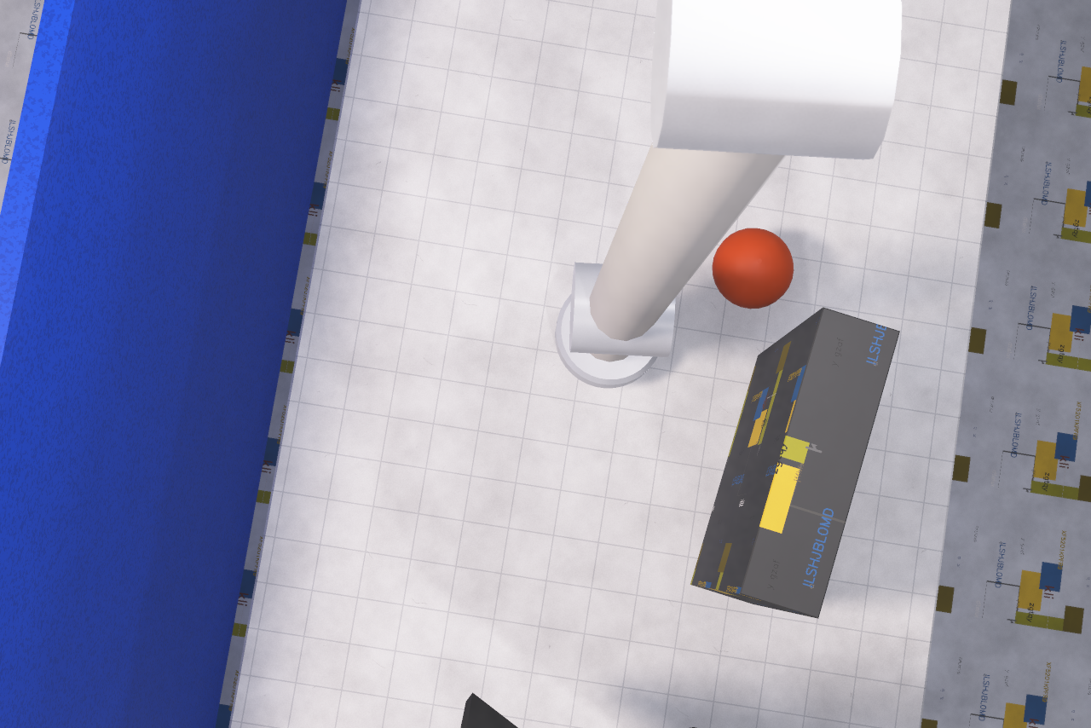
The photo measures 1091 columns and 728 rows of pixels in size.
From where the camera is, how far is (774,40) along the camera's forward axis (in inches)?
19.19

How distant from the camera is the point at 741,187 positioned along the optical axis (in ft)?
2.011

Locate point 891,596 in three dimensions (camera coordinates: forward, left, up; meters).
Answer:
(1.273, -0.287, -0.192)

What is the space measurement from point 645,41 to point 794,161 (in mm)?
165

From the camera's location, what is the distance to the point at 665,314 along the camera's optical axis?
111.5 centimetres

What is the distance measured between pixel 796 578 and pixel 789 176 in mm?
428

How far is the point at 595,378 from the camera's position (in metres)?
1.253

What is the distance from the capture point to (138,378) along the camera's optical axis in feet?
4.479

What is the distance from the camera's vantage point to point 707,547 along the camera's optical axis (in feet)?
4.038

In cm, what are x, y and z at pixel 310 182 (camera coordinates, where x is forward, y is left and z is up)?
(214.5, 32.8, 25.4)

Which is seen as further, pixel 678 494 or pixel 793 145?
pixel 678 494

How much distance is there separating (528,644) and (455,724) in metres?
0.087

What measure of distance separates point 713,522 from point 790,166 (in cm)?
31.4

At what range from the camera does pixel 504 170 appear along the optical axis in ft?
4.283

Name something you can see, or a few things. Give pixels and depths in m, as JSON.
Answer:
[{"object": "box", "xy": [796, 464], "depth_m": 1.020}]

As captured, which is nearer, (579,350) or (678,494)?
(579,350)

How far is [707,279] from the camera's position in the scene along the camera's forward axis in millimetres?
1300

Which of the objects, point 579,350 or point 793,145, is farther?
point 579,350
